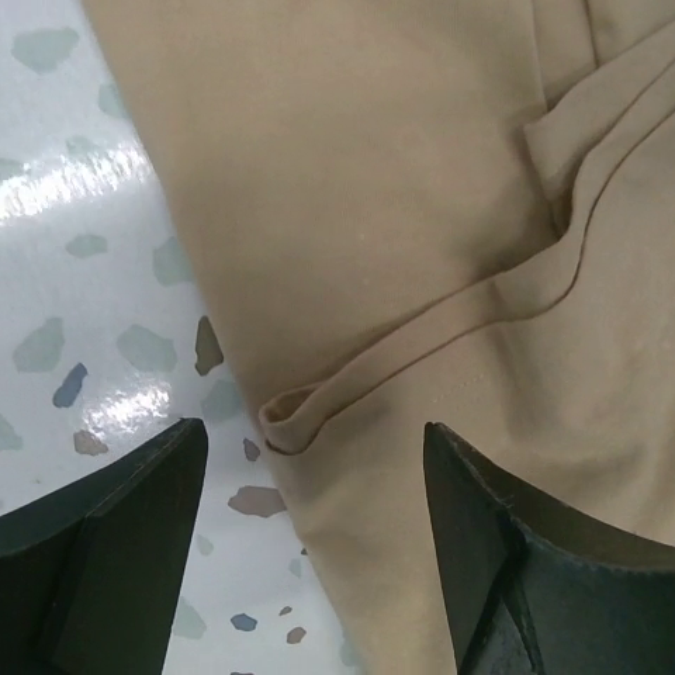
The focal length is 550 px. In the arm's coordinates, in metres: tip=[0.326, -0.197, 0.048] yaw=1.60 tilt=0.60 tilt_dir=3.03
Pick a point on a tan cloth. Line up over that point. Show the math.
Tan cloth: at (421, 246)
Going straight down, the gripper lands at: (311, 414)
Gap right in the image ≈ 0.035 m
Gap up in the image ≈ 0.047 m
Image right, in the arm's axes = (cos(yaw), sin(yaw)) = (cos(1.60), sin(1.60)) = (-0.029, 1.000)
Image up, in the arm's axes = (-sin(yaw), cos(yaw)) = (-1.000, -0.029)
Move = gap right · image right + gap up · image up = 0.035 · (-0.029, 1.000) + 0.047 · (-1.000, -0.029) = (-0.048, 0.034) m
Target = tip + move = (0.326, -0.197) + (-0.048, 0.034) = (0.278, -0.163) m
Distance to move = √((-0.048)² + 0.034²) = 0.059 m
Lined up already (within 0.02 m)? 0.059 ≥ 0.02, so no
